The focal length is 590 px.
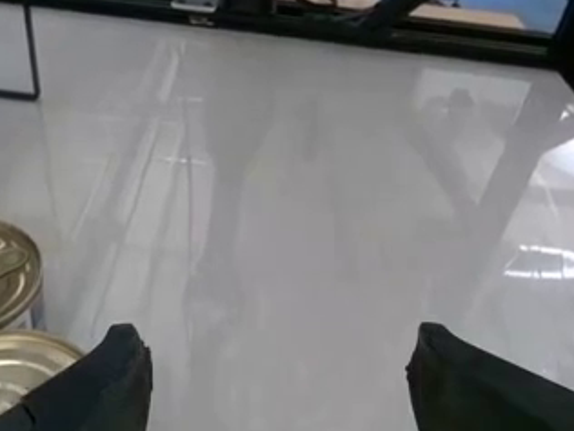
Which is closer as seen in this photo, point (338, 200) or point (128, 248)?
point (128, 248)

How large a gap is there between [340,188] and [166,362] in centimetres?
20.9

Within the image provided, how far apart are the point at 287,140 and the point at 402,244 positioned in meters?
0.144

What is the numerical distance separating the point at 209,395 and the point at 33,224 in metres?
0.173

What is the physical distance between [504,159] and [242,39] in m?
0.309

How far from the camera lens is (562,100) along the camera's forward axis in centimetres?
64.2

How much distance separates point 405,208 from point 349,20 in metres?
0.318

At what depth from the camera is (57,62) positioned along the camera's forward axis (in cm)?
56.1

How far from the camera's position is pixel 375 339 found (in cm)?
34.0

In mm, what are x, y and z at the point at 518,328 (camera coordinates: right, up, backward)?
(137, -68, -365)

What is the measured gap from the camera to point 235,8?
0.676 meters

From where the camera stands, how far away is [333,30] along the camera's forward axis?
0.680m

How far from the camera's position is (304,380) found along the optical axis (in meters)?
0.308

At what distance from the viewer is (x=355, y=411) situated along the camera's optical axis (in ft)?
0.979

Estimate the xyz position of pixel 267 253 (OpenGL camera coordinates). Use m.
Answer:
(-0.014, -0.025, -0.385)

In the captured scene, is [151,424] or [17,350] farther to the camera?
[151,424]

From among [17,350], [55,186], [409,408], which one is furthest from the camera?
[55,186]

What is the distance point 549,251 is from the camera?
43.0cm

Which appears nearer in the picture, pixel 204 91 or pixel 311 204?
pixel 311 204

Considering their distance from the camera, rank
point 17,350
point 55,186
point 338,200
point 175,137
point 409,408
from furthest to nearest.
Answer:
1. point 175,137
2. point 338,200
3. point 55,186
4. point 409,408
5. point 17,350

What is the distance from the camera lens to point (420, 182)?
1.570 feet

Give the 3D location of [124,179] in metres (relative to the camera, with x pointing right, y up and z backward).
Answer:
(-0.121, 0.027, -0.427)

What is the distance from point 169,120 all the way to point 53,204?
144 millimetres
